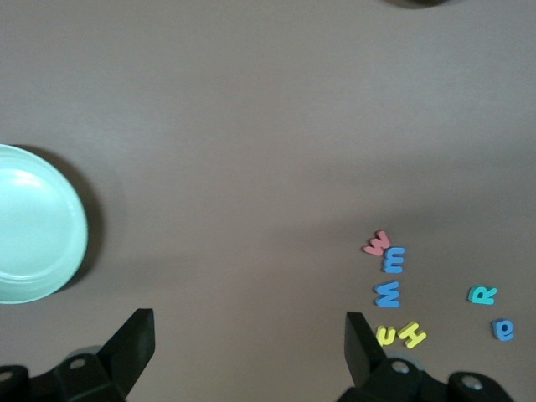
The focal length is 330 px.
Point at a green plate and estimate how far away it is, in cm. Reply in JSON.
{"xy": [43, 224], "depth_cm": 40.9}
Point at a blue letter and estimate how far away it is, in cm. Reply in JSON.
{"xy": [388, 297], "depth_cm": 45.6}
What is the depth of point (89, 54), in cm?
38.3
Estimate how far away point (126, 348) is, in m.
0.122
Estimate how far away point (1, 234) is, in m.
0.409
